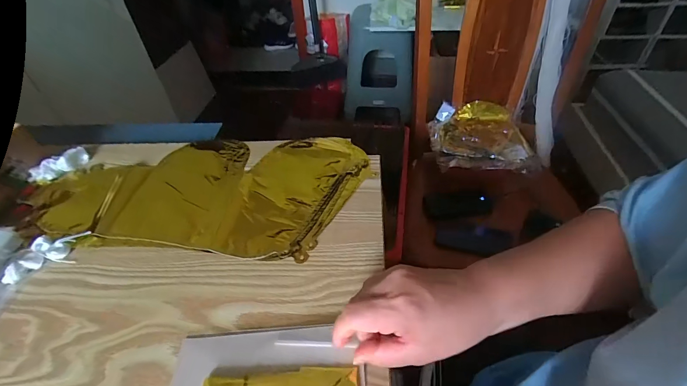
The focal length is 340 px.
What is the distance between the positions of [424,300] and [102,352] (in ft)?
0.981

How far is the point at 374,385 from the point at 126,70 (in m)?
1.557

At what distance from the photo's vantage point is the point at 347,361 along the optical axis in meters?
0.288

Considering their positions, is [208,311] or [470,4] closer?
[208,311]

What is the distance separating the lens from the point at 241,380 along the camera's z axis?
28.0 cm

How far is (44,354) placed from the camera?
319 mm

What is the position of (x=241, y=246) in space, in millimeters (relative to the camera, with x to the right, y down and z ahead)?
(-117, 61, 391)

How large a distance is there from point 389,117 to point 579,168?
3.513 feet

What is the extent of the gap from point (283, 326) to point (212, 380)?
7.0cm

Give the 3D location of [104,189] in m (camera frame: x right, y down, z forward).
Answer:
(-0.337, -0.005, 0.481)

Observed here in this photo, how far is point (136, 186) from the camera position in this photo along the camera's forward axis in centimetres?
47.8

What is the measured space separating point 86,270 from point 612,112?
1.959 meters

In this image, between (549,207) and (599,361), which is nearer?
(599,361)

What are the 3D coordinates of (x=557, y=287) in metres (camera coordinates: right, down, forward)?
(0.178, 0.078, 0.284)

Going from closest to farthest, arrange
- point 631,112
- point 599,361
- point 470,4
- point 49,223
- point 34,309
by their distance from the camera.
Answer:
point 599,361 → point 34,309 → point 49,223 → point 470,4 → point 631,112

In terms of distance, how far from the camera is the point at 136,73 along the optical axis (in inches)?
54.63

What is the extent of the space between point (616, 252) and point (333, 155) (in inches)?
13.07

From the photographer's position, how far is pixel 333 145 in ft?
1.674

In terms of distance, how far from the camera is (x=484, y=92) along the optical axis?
1.057 metres

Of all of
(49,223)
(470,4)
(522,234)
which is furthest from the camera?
(470,4)

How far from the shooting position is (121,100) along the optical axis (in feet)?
4.605

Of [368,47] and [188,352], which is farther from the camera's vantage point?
[368,47]

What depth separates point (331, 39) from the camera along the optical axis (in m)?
2.021
